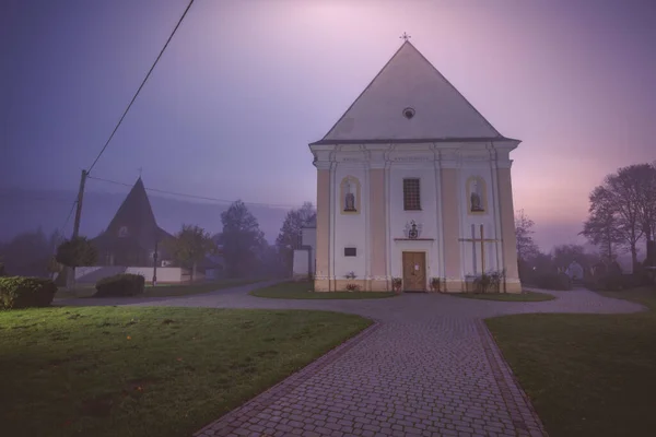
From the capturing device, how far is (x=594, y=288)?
2691cm

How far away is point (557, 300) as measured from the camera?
1744 centimetres

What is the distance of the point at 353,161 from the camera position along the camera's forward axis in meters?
23.3

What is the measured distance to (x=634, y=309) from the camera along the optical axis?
14164mm

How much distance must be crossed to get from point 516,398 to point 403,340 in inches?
146

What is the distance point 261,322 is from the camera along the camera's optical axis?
34.1 feet

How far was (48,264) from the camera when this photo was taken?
3189 cm

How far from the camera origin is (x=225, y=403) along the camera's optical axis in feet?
14.1

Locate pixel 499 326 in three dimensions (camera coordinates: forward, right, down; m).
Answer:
(10.20, 5.00, 3.15)

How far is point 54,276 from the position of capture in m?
38.9

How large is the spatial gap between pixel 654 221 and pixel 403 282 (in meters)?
31.7

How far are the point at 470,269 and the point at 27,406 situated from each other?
69.6ft

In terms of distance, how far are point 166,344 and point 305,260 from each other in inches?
1227

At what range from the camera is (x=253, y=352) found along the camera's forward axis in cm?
689

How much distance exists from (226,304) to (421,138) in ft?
52.7

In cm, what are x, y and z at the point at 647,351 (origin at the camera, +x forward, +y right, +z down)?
(714, 655, 272)

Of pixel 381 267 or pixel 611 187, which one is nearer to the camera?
pixel 381 267

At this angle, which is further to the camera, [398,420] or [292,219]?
[292,219]

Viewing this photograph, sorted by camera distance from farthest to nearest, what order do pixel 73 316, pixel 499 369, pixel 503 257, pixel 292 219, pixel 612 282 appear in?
pixel 292 219 > pixel 612 282 > pixel 503 257 > pixel 73 316 > pixel 499 369

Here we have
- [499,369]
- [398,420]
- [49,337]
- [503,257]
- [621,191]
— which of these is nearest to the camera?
[398,420]

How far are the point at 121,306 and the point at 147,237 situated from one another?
3821 centimetres

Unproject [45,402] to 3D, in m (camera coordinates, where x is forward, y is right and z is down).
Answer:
(4.26, -3.46, 2.25)
